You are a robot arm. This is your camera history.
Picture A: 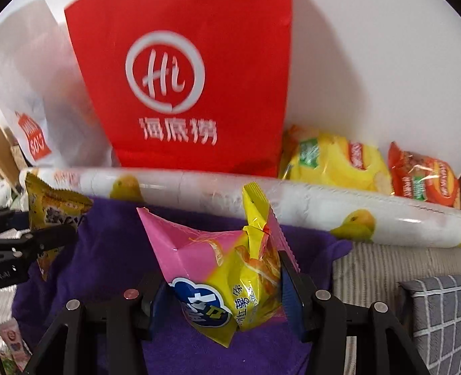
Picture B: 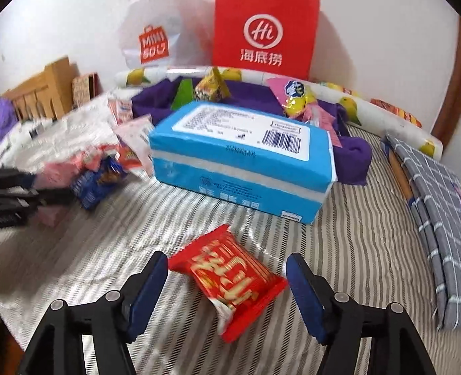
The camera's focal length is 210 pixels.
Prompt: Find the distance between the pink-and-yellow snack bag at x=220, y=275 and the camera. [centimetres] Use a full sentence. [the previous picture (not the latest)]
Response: As far as I can tell, the pink-and-yellow snack bag at x=220, y=275 is 8.0 centimeters from the camera.

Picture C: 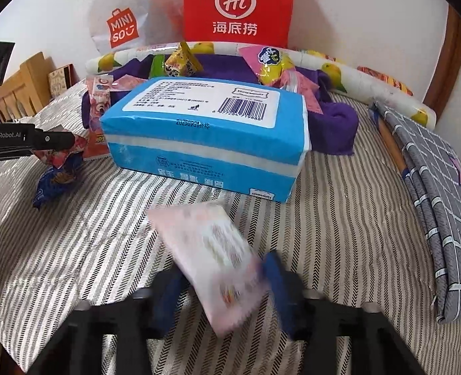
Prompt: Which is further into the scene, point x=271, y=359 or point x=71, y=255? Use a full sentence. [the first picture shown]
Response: As for point x=271, y=359 and point x=71, y=255, the farther away is point x=71, y=255.

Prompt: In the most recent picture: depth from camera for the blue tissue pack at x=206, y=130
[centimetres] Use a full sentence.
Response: The scene depth at the blue tissue pack at x=206, y=130 is 12.6 centimeters.

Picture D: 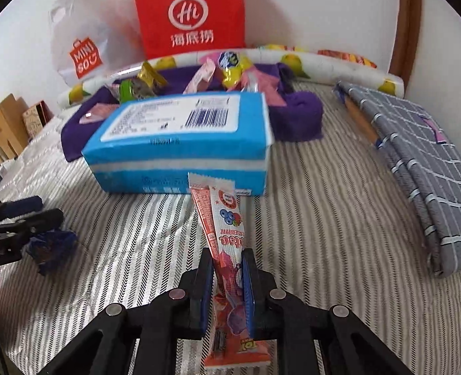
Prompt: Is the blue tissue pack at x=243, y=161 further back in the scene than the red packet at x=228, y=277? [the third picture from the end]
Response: yes

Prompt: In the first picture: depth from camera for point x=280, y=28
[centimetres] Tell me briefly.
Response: The distance from the camera to point x=280, y=28 is 12.0 centimeters.

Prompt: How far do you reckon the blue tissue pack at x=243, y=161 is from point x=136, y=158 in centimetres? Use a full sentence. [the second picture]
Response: Measured point to point, the blue tissue pack at x=243, y=161 and point x=136, y=158 are 13.1 centimeters apart.

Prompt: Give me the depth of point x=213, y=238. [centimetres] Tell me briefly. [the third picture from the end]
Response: The distance from the camera to point x=213, y=238 is 14.0 centimeters.

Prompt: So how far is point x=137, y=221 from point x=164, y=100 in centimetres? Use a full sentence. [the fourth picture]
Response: A straight line from point x=137, y=221 to point x=164, y=100 would be 11.5 centimeters long.

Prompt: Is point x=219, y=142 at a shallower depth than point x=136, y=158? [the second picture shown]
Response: yes

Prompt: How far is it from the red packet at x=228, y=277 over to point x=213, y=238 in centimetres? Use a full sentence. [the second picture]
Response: Taking depth into account, the red packet at x=228, y=277 and point x=213, y=238 are 3.2 centimeters apart.

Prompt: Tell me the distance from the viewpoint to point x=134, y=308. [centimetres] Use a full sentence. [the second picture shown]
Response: As far as I can tell, point x=134, y=308 is 6.4 centimeters from the camera.

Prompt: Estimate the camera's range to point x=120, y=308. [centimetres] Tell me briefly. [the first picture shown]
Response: In camera coordinates, point x=120, y=308 has a depth of 5.9 centimeters.

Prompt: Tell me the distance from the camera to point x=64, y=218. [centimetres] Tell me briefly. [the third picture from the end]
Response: The depth of point x=64, y=218 is 15.6 centimeters.

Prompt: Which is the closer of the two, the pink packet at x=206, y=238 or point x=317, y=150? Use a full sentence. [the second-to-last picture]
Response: Between the pink packet at x=206, y=238 and point x=317, y=150, the lens is nearest to the pink packet at x=206, y=238.

